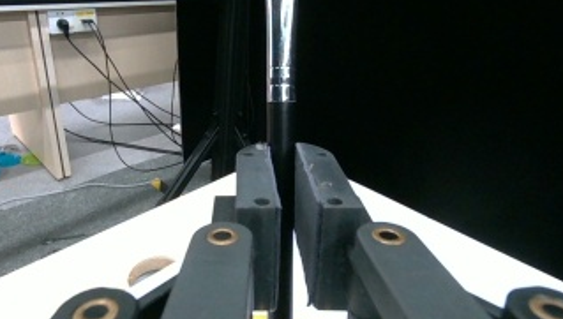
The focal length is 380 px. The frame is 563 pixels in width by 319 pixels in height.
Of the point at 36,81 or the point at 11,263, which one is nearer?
the point at 11,263

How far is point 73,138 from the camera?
1861 mm

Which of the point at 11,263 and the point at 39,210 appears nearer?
the point at 11,263

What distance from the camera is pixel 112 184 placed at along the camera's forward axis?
61.96 inches

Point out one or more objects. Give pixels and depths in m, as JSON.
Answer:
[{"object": "handle", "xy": [283, 166], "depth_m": 0.102}, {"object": "shiny metal ferrule", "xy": [279, 29], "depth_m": 0.092}]

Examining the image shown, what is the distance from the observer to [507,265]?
38.2 cm

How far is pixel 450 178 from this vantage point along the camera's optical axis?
79.7 centimetres

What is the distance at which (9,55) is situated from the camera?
3.990 ft

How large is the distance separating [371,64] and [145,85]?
1.153m

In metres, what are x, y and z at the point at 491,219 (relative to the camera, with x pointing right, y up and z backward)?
(0.396, -0.114, -0.762)

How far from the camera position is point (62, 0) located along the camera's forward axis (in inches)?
33.03

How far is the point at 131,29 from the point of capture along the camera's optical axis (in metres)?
1.503

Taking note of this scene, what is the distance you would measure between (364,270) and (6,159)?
1981 mm

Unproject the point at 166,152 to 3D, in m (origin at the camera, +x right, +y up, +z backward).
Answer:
(-0.570, 0.035, -1.854)

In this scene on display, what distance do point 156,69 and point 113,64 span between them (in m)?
0.202

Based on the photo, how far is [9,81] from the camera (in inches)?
49.29

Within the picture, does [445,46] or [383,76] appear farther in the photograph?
[383,76]

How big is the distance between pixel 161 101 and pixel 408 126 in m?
1.678
